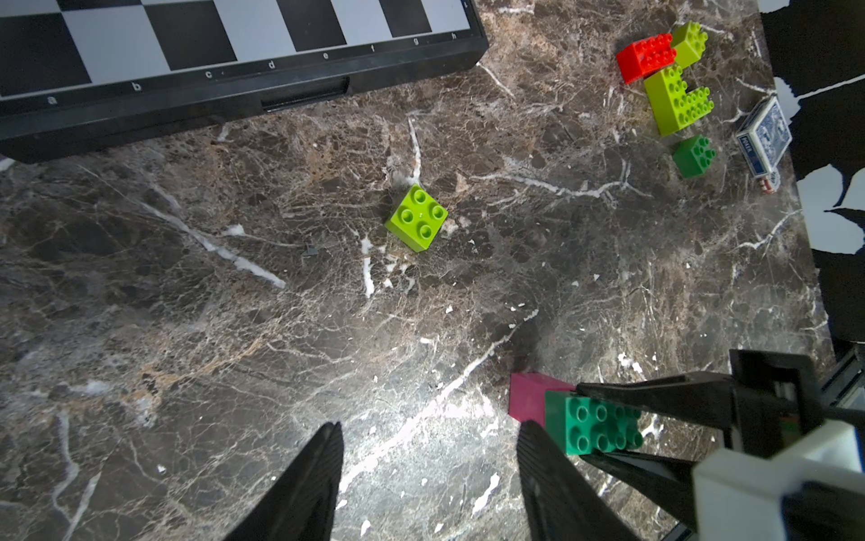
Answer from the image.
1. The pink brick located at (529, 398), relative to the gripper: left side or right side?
Right
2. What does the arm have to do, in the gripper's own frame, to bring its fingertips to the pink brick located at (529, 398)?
Right 7.8 cm, down 9.9 cm and forward 9.6 cm
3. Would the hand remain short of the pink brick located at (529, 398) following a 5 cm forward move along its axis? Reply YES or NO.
YES
